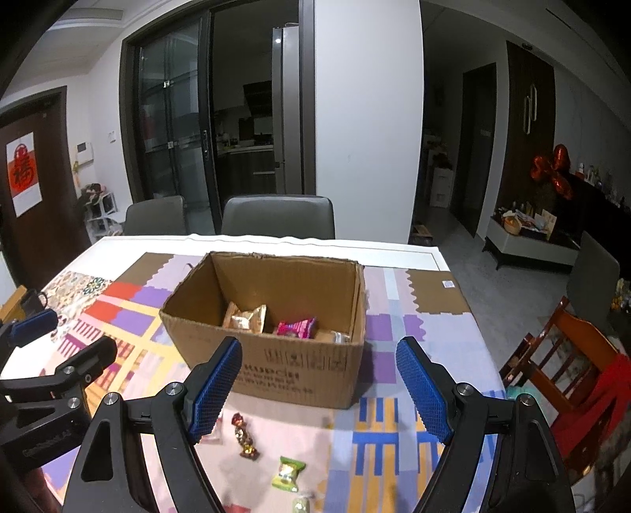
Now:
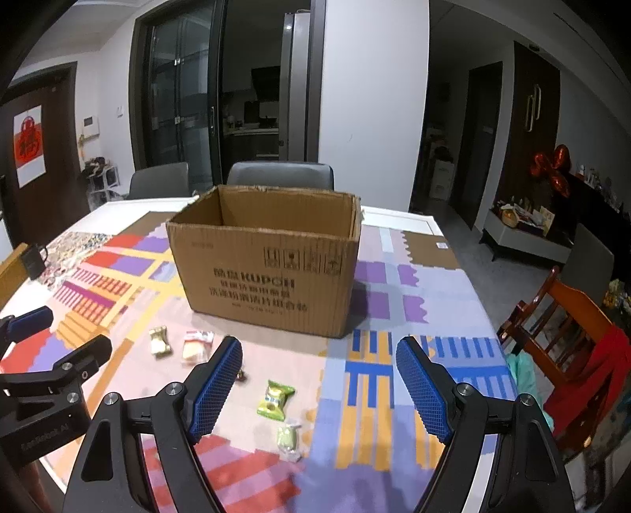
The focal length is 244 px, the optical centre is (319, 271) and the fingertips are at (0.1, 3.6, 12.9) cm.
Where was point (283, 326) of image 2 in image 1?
[290, 401]
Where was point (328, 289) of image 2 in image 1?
[334, 380]
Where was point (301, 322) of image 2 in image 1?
[308, 399]
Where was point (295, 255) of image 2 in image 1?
[298, 356]
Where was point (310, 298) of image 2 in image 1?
[316, 385]
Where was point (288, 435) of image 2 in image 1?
[302, 505]
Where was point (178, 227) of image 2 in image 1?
[172, 320]
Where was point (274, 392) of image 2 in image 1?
[286, 468]
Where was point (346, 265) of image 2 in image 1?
[351, 364]
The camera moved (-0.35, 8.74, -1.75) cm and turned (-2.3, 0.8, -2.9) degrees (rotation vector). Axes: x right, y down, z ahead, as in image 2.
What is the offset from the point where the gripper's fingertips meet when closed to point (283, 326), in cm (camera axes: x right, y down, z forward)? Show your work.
Match in image 1: (290, 401)
Lens distortion: too large to triangulate
Depth ≈ 31.7 cm
Right of the camera ≈ -4.8 cm
Down from the camera ≈ 7.3 cm
From the fingertips = (right, down, depth) - fingertips = (-4.8, 7.3, 31.7) - (0.1, 3.6, 12.9) = (-4.9, 3.7, 18.8) cm
Between the fingers? no
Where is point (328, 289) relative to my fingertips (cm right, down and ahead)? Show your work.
Match in image 1: (334, 380)
Lens distortion: too large to triangulate
Depth ≈ 26.4 cm
Right of the camera = (x - centre x) * depth / focal length = (328 - 319) * 26.4 / 244 = 1.0 cm
Down from the camera = (y - centre y) * depth / focal length = (289 - 271) * 26.4 / 244 = 1.9 cm
From the fingertips = (right, down, depth) - fingertips = (1.0, 1.9, 26.4) - (0.1, 3.6, 12.9) = (0.9, -1.7, 13.5) cm
Between the fingers? no
